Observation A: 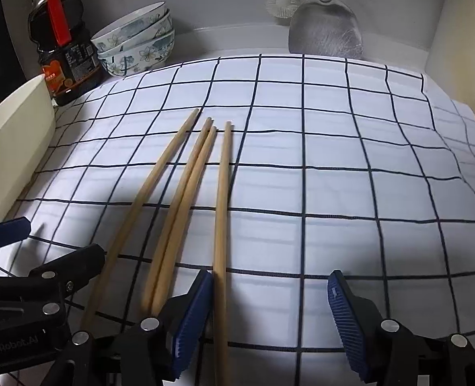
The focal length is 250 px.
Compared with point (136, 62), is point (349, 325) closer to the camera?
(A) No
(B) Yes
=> B
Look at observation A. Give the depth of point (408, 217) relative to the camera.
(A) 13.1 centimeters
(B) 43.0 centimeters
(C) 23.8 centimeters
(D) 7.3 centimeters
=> A
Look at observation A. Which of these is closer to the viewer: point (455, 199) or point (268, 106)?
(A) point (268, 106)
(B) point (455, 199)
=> B
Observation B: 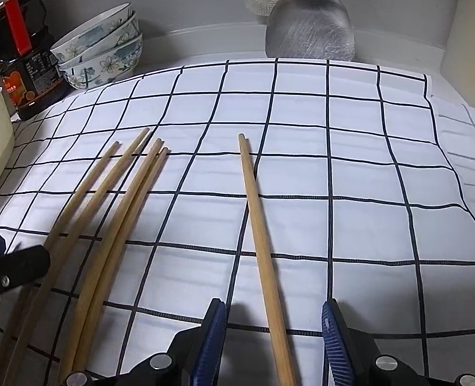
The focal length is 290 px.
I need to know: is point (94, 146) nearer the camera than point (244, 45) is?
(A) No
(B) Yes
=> B
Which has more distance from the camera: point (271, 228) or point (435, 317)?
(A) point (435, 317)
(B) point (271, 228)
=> B
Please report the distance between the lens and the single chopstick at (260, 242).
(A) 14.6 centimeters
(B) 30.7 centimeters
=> A
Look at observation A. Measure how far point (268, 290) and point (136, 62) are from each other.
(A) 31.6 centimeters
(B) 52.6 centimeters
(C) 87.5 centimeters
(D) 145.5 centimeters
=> A
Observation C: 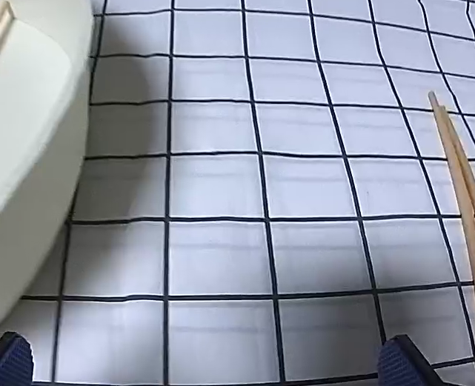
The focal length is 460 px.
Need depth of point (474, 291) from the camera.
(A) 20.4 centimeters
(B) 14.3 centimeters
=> A
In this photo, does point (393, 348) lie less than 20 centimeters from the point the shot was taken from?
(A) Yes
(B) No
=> A
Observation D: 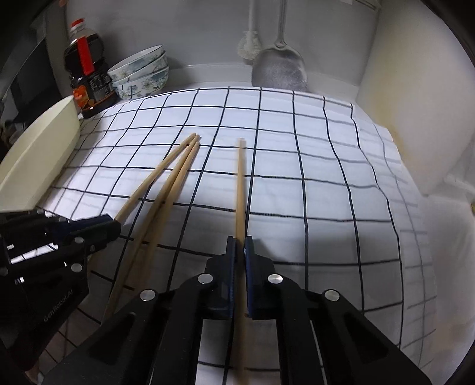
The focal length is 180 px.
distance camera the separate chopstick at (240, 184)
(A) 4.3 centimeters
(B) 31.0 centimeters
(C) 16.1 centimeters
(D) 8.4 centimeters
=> C
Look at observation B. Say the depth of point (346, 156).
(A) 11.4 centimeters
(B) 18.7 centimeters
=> B
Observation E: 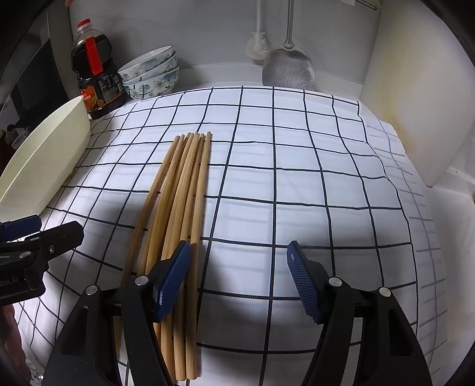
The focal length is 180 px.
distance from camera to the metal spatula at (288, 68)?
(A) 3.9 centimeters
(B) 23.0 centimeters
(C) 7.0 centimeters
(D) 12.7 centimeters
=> B
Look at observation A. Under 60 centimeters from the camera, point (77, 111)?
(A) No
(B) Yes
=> B
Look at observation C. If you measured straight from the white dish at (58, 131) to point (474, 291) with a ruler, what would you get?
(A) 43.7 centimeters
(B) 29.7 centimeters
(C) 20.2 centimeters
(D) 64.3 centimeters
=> C
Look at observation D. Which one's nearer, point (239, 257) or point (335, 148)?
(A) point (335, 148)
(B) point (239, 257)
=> B
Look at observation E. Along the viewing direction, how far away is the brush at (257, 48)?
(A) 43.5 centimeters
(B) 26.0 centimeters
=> B
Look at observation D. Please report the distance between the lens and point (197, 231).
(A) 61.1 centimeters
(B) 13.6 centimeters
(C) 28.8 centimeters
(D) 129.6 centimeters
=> B
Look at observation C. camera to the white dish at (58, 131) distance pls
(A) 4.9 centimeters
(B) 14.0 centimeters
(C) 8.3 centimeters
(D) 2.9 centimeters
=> B
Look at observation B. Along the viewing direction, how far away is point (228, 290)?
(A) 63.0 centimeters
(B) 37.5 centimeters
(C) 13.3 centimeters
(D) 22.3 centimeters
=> C
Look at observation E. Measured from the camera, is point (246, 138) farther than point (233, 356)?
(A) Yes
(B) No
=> A
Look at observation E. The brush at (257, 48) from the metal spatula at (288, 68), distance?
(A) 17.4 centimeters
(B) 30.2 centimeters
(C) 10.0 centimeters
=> C
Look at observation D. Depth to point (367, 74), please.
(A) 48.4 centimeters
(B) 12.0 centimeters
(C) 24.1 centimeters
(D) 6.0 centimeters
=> C
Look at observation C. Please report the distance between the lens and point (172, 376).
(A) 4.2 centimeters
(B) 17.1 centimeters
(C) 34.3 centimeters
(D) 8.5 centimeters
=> B
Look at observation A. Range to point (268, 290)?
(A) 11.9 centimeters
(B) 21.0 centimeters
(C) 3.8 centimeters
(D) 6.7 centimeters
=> A
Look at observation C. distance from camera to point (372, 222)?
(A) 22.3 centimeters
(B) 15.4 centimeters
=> A
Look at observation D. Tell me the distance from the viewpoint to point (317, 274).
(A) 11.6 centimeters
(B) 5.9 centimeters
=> A
